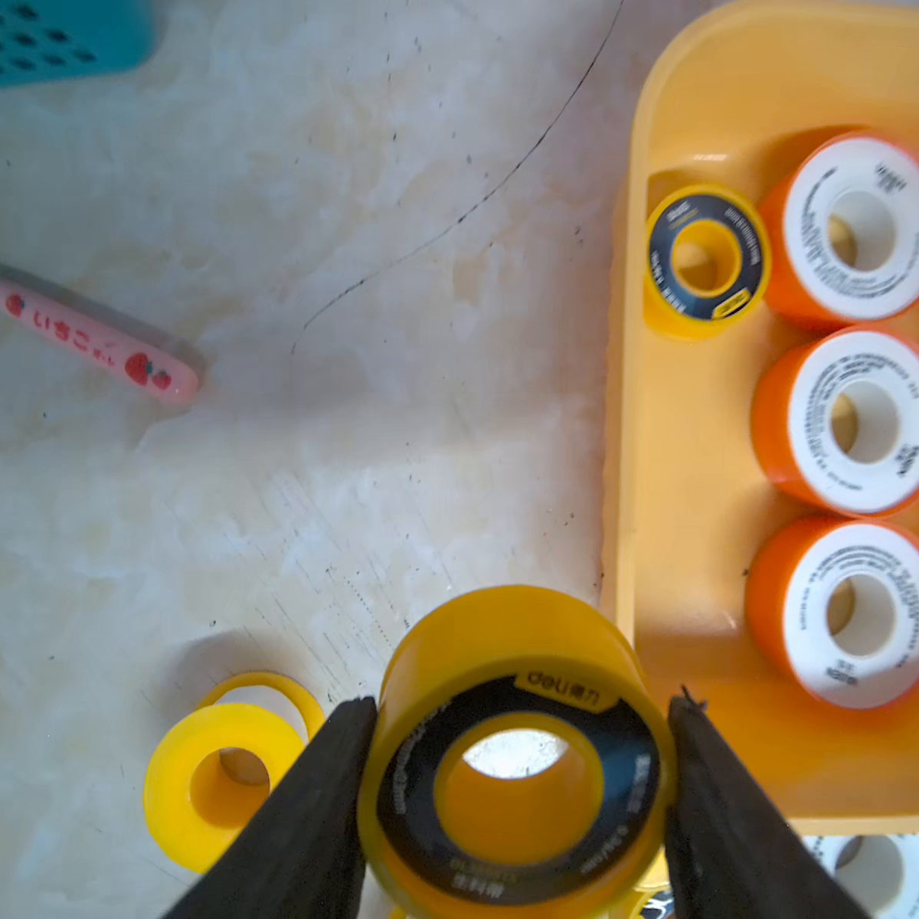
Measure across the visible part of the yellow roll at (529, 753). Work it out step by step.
Actual span: about 4.7 cm
Opposite edges: (371, 753), (672, 753)
Span in pixels = 672 - 371 = 301 px
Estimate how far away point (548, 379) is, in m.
0.214
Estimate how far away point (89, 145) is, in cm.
20.0
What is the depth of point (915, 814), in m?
0.161
